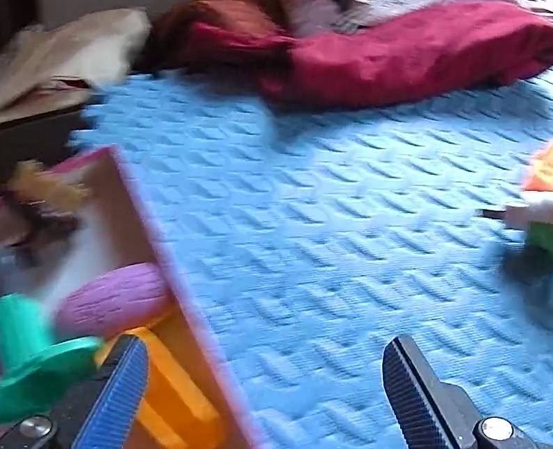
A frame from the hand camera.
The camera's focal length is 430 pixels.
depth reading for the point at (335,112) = 363 mm
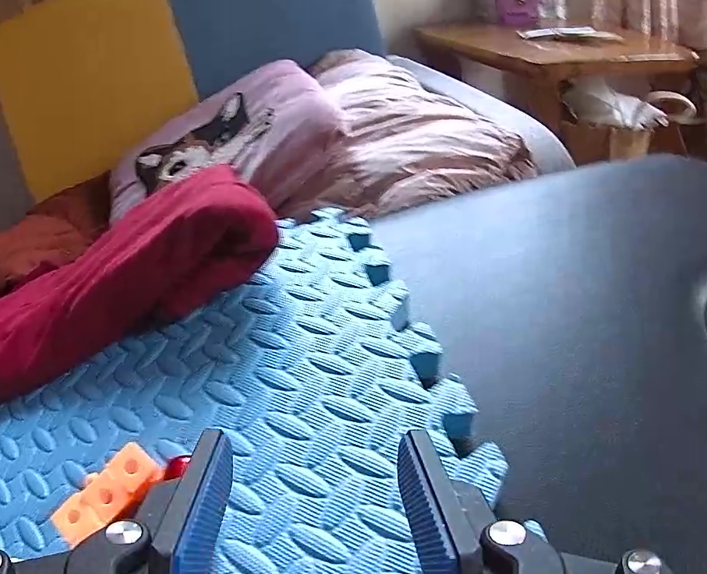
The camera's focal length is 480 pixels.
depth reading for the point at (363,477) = 214 mm
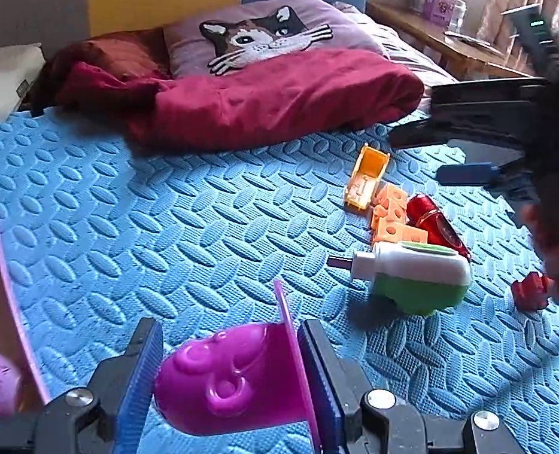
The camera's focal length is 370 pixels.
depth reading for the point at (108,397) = 70 mm
